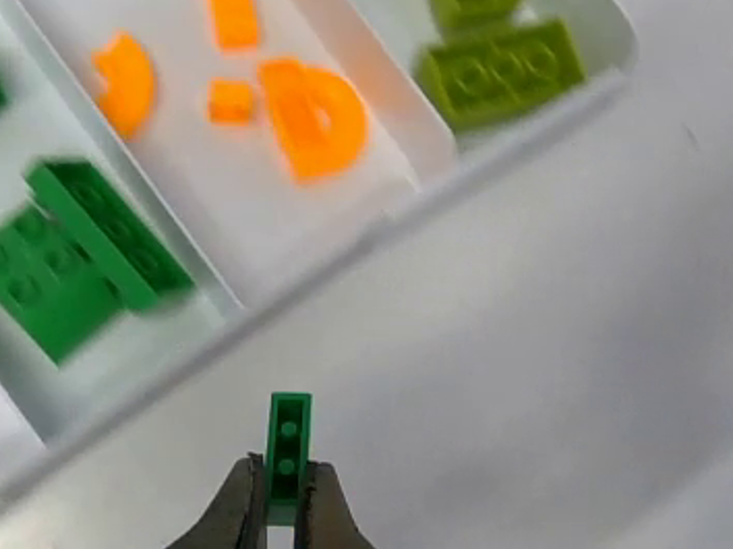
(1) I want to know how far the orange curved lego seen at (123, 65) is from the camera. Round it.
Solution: Close to 31 centimetres.
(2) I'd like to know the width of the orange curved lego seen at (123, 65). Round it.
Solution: Approximately 3 centimetres.
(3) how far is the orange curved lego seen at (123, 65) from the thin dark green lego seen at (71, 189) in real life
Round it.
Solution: About 6 centimetres apart.
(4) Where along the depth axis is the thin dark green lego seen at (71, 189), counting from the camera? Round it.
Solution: I'd say 29 centimetres.
